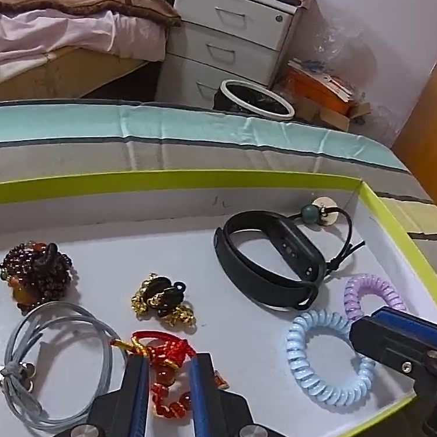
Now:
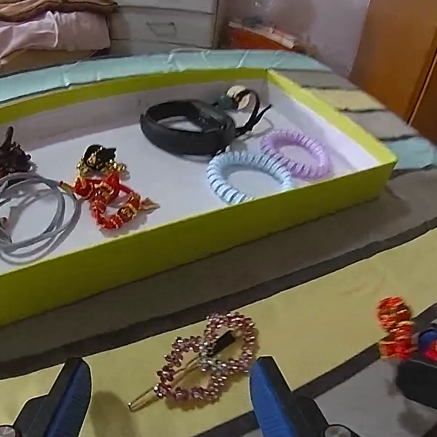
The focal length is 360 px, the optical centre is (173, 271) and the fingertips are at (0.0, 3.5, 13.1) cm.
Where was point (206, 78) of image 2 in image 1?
[295, 183]
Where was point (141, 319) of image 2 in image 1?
out of view
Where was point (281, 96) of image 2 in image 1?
[367, 218]
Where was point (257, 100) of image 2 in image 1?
[350, 227]
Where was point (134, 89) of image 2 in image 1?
[213, 184]
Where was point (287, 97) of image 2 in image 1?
[374, 221]
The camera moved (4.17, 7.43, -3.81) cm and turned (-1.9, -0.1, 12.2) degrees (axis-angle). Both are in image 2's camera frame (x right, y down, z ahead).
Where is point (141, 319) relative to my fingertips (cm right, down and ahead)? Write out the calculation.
Match in image 1: out of view, so can't triangulate
Depth ≈ 15.1 cm
Right of the camera = (x - centre x) · depth / focal length = (141 - 173) · 15.1 / 360 = -1.3 cm
Down from the camera = (y - centre y) · depth / focal length = (319 - 271) · 15.1 / 360 = 2.0 cm
Offset = (right, down, depth) - fingertips = (-1.3, 2.0, 15.1) - (0.0, 3.5, 13.1) = (-1.3, -1.5, 2.0) cm
Between the fingers? no
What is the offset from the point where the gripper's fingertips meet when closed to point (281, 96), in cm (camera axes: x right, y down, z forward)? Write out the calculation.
Match in image 1: (367, 218)
Lens distortion: too large to triangulate
Depth ≈ 27.3 cm
Right of the camera ≈ 9.3 cm
Down from the camera ≈ -15.0 cm
Offset = (right, down, depth) - fingertips = (9.3, -15.0, 27.3) - (0.0, 3.5, 13.1) = (9.3, -18.5, 14.2) cm
Between the fingers? no
